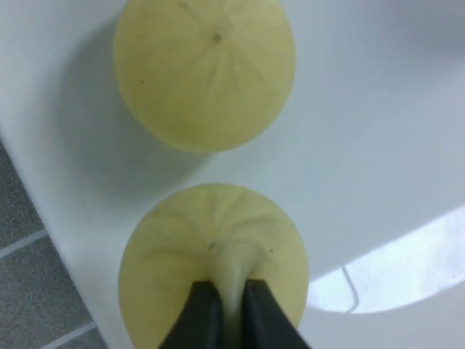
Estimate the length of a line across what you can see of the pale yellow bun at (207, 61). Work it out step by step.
Physical size ≈ 5.0 cm
Endpoints: (112, 61), (295, 61)
Apparent size = 295 - 112 = 183 px
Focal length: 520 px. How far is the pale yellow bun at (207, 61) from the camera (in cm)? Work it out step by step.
Distance = focal length * physical size / apparent size = 520 * 5.0 / 183 = 14.2 cm
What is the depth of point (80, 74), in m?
0.17
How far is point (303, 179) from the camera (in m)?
0.18
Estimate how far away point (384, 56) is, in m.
0.18
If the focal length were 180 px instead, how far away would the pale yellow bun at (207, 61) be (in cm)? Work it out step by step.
Distance = focal length * physical size / apparent size = 180 * 5.0 / 183 = 4.9 cm
